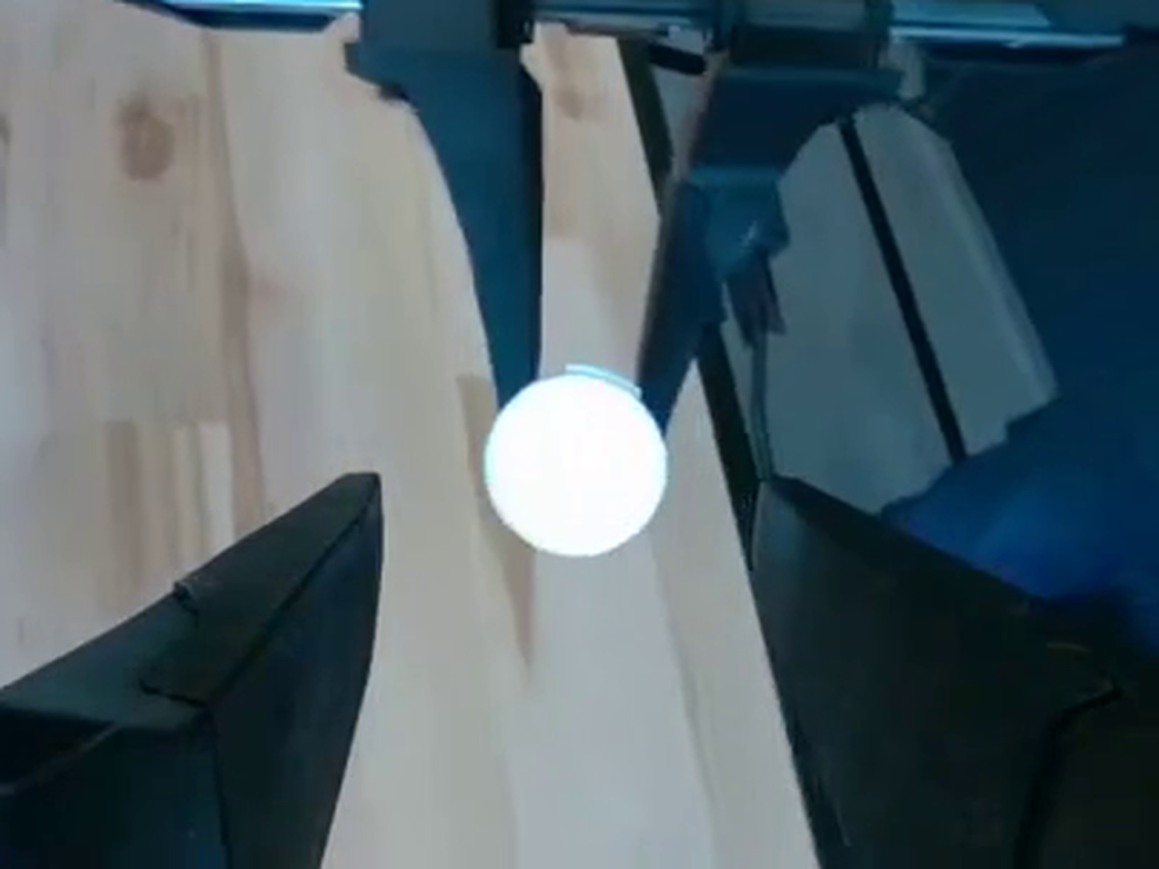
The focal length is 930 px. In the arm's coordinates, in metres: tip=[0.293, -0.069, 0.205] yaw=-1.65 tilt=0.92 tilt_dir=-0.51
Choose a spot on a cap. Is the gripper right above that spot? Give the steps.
Cap: pixel (575, 460)
Going straight down, the gripper lands at: (186, 706)
Error right in the image ≈ 0.009 m
Error up in the image ≈ 0.015 m
Image right, in the arm's axes = (cos(yaw), sin(yaw)) = (cos(-1.65), sin(-1.65)) = (-0.079, -0.997)
Image up, in the arm's axes = (-sin(yaw), cos(yaw)) = (0.997, -0.079)
Move = error right * image right + error up * image up = 0.009 * (-0.079, -0.997) + 0.015 * (0.997, -0.079) = (0.014, -0.010) m
Target = tip + move = (0.293, -0.069) + (0.014, -0.010) = (0.307, -0.079) m
Length of the move = sqrt(0.014^2 + (-0.010)^2) = 0.017 m
Lined up (within 0.02 m)? 0.017 < 0.02, so yes
